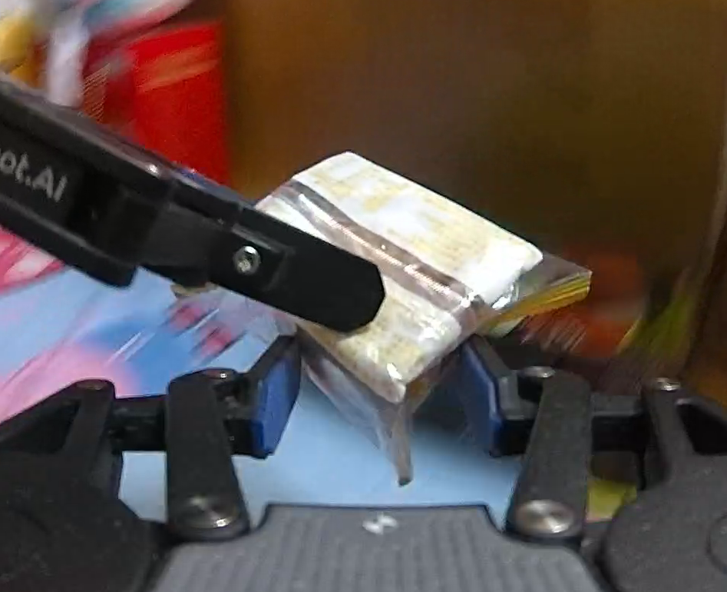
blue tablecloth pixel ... (97, 334)
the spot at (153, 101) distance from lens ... 16.9in
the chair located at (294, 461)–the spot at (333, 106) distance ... can't see any chair
